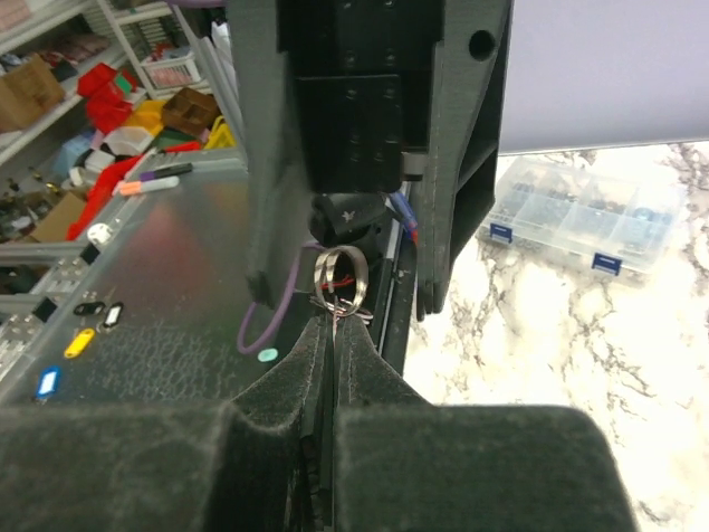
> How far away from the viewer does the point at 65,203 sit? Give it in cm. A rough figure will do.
Estimated at 191 cm.
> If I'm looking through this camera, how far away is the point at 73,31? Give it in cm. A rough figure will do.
249 cm from the camera.
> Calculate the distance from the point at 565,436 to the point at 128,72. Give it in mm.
I get 2884 mm.
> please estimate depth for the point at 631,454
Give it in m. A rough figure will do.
About 0.36 m from the camera.
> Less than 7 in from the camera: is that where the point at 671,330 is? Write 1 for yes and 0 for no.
0
